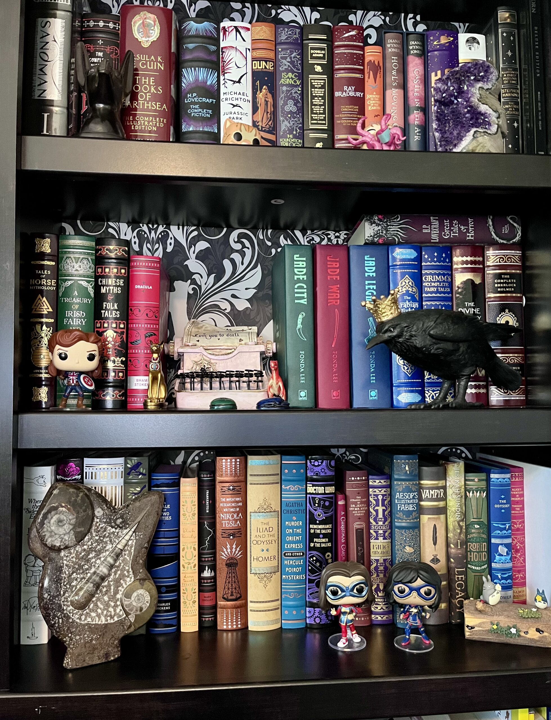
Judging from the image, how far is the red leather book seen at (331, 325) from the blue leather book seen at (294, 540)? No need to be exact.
Best guess: 0.31m.
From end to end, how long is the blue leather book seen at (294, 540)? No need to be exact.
Somewhere around 0.25m.
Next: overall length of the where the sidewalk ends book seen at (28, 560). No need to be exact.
0.24m end to end.
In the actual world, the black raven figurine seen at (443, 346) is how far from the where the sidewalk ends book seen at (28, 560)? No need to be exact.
My estimate is 0.63m.
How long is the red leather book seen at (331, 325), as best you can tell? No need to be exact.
around 0.23m
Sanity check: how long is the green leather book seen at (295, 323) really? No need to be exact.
About 0.23m.
